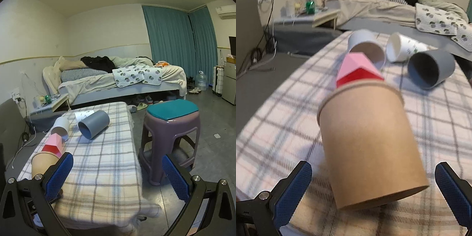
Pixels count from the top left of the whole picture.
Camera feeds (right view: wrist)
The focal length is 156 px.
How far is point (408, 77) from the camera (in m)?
0.310
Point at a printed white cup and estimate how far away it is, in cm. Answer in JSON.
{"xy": [403, 48], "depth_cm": 30.6}
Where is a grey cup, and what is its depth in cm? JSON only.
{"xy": [431, 68], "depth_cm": 31.0}
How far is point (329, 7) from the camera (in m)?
1.197
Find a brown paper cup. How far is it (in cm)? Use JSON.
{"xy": [371, 146], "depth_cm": 9.9}
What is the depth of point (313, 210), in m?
0.123
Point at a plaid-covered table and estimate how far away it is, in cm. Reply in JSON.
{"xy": [448, 127], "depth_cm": 22.3}
